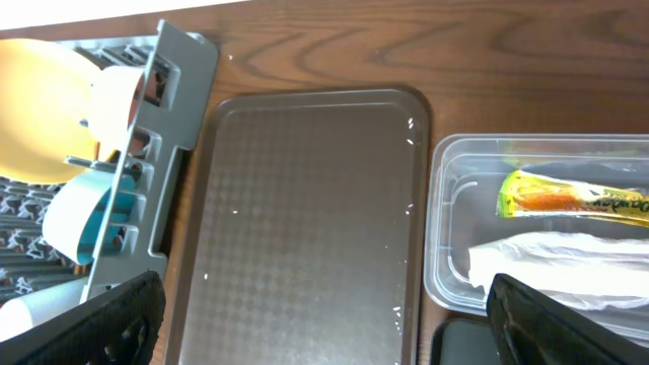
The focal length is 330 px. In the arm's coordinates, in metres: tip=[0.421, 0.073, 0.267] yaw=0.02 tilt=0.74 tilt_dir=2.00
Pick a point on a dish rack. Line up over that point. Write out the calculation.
Dish rack: pixel (176, 56)
Going straight down, the gripper lands at: (410, 273)
Offset right in the picture ≈ -0.270 m
Offset up in the picture ≈ 0.268 m
Picture right, in the arm's axes = (cos(yaw), sin(yaw)) = (cos(0.02), sin(0.02)) = (1.000, 0.020)
Picture up, in the arm's axes = (-sin(yaw), cos(yaw)) = (-0.020, 1.000)
Move = offset right × picture right + offset up × picture up = -0.270 × (1.000, 0.020) + 0.268 × (-0.020, 1.000) = (-0.275, 0.263) m
Goal = tip + move = (0.421, 0.073) + (-0.275, 0.263) = (0.146, 0.336) m
Length of the move = √((-0.275)² + 0.263²) = 0.381 m
Lined up to begin with (within 0.02 m)? 0.381 ≥ 0.02, so no
